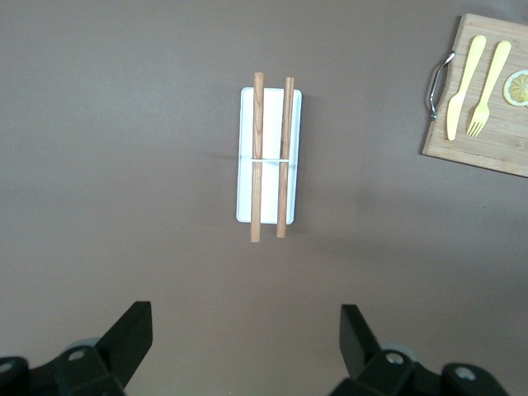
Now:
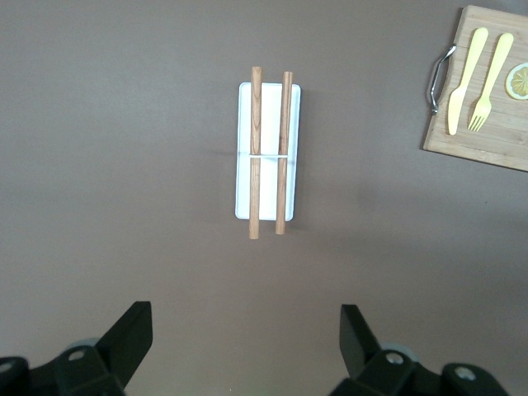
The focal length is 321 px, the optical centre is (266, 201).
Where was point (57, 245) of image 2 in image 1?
[59, 247]
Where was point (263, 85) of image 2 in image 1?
[265, 90]
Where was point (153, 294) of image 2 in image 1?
[153, 294]
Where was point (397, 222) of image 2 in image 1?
[396, 226]
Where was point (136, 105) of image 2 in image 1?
[139, 109]
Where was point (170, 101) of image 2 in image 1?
[173, 106]
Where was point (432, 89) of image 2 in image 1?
[431, 95]
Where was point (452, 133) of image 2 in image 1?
[451, 138]
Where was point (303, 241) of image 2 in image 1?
[303, 244]
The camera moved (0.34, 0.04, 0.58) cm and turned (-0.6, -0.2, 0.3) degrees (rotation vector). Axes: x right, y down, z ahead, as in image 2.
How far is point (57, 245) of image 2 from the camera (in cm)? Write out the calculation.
In image 1: (59, 247)
Lens distortion: small
With the camera's turn undone = (59, 247) rotated by (0.6, 0.2, -0.3) degrees = (61, 245)
Disparity in x = 61 − 57 = 4 px, too small to triangulate
Depth ≈ 60.5 cm
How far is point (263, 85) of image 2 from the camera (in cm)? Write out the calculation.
In image 1: (265, 90)
Lens distortion: small
With the camera's turn undone = (265, 90) rotated by (0.6, 0.2, -0.3) degrees = (266, 86)
Disparity in x = 266 − 263 = 3 px, too small to triangulate
Depth ≈ 53.2 cm
